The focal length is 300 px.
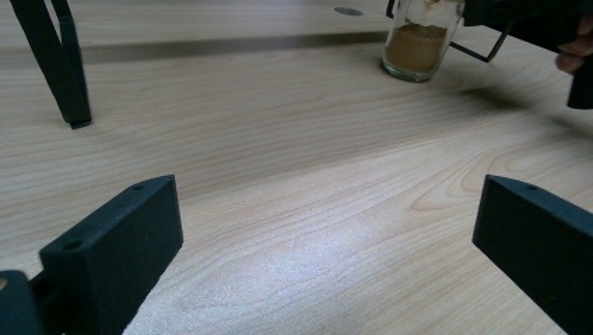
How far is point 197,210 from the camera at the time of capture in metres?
0.121

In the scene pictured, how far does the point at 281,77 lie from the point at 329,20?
0.609 feet

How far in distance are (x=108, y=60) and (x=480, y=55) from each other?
0.351 metres

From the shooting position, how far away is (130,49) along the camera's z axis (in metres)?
0.228

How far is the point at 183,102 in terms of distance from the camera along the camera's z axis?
0.180 meters

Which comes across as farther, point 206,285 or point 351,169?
point 351,169

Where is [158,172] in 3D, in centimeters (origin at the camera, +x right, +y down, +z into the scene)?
(-6.1, 0.2, 13.3)

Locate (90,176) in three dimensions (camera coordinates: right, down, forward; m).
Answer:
(-0.086, 0.004, 0.126)

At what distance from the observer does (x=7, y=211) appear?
10.8cm

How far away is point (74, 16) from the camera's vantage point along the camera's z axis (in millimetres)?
267

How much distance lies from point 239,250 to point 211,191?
0.032 m

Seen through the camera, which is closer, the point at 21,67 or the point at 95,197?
the point at 95,197

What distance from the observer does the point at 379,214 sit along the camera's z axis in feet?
0.432

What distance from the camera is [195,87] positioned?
19.7 centimetres

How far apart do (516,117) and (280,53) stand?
19.3 cm

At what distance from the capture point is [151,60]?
0.218 m

